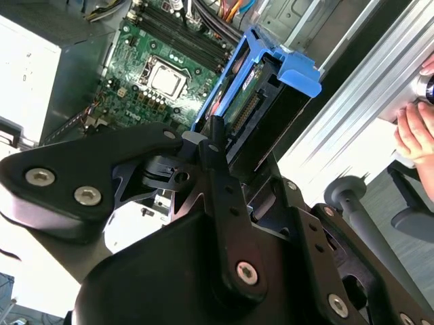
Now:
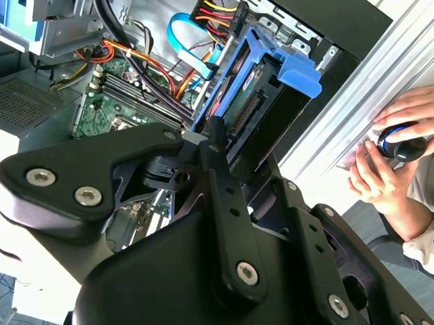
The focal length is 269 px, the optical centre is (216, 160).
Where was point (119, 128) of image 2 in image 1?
[152, 71]
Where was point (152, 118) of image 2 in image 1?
[190, 58]
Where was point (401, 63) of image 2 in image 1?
out of view
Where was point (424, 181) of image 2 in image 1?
out of view
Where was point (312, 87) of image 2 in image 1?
moved
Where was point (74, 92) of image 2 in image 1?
[107, 27]
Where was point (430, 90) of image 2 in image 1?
out of view
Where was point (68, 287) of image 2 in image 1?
on the gripper
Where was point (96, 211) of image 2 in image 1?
on the gripper
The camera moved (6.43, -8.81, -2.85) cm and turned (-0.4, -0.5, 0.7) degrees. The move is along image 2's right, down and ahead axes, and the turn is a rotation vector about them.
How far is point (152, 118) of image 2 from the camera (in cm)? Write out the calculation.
In image 1: (190, 58)
Lens distortion: small
Without the rotation = (190, 58) rotated by (0.4, 0.5, -0.7) degrees = (191, 56)
Shift in y = 56 - 118 = -62 px
Pixels from centre = 56 - 160 = -104 px
Depth = (focal length × move down - pixels from centre × move ahead) / shift = (269 × (-8.81) - (-104) × (-2.85)) / (-62) = (-2369.89 - 296.4) / (-62) = -2666.29 / (-62) = 43.0 cm
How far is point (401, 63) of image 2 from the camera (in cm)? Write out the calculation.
In image 1: out of view, so can't triangulate
Depth by eye ≈ 38.4 cm
